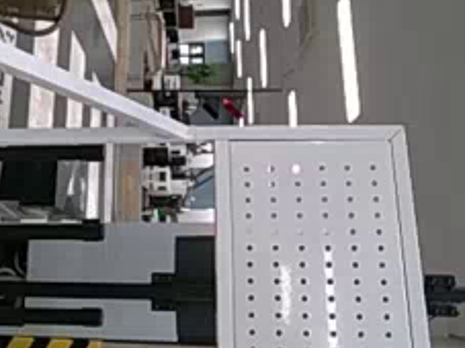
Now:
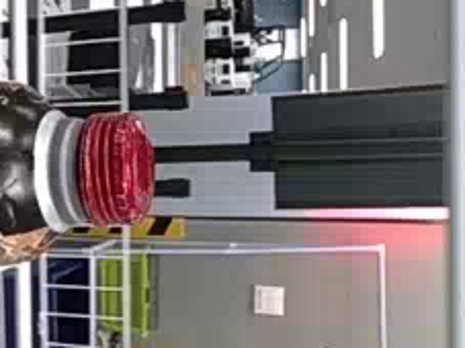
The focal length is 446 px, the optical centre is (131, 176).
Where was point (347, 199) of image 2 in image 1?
hidden
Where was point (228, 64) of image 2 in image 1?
[164, 172]
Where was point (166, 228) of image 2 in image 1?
out of view
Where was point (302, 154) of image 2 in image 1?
[197, 295]
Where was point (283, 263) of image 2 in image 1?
out of view
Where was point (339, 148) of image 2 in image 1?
hidden
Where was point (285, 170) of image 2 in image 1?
[185, 309]
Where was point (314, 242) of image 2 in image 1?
out of view
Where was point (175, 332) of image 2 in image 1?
out of view
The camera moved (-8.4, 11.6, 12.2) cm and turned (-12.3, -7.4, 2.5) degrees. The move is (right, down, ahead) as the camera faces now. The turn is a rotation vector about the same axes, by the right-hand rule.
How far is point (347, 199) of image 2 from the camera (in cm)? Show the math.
Same point in image 1: hidden, so can't triangulate
Depth ≈ 121.8 cm
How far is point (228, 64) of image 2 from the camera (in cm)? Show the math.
Same point in image 1: (164, 172)
Lens distortion: small
Without the rotation = (164, 172) rotated by (12.3, 7.4, -2.5) degrees = (222, 71)
Disparity in y = 71 − 64 = 7 px, too small to triangulate
Depth ≈ 857.1 cm
